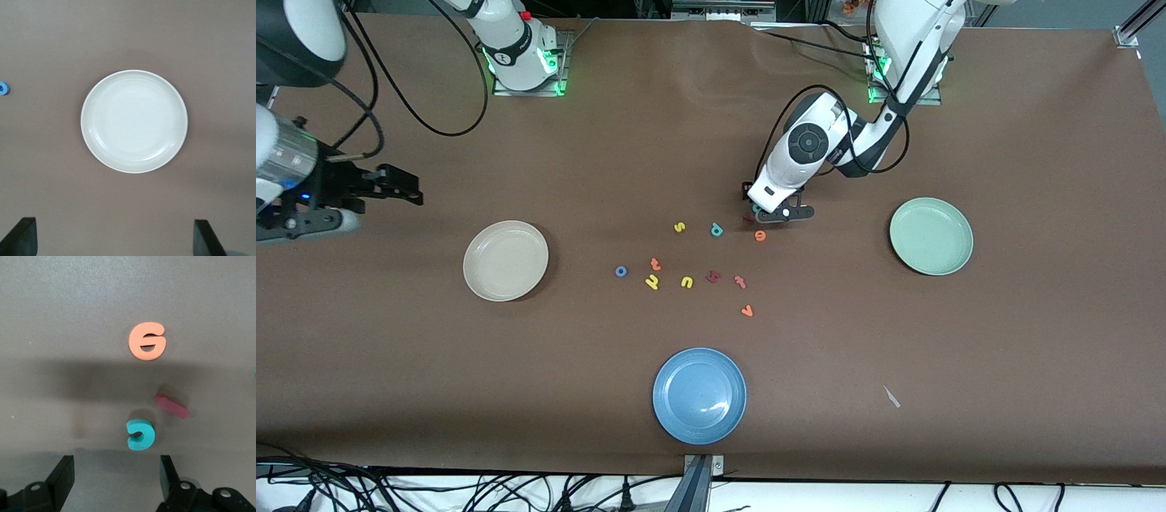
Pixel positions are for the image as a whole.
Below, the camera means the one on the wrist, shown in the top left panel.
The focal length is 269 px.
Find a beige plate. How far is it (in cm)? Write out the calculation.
Pixel: (134, 120)
Edge pixels: (80, 121), (187, 121)
Size in pixels = 187 - 80 = 107 px
Actual size ~ 20.0 cm
Depth = focal length * actual size / size in pixels = 269 * 20.0 / 107 = 50.3 cm
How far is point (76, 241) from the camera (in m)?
0.598
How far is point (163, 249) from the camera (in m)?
0.588
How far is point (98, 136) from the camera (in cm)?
52.5
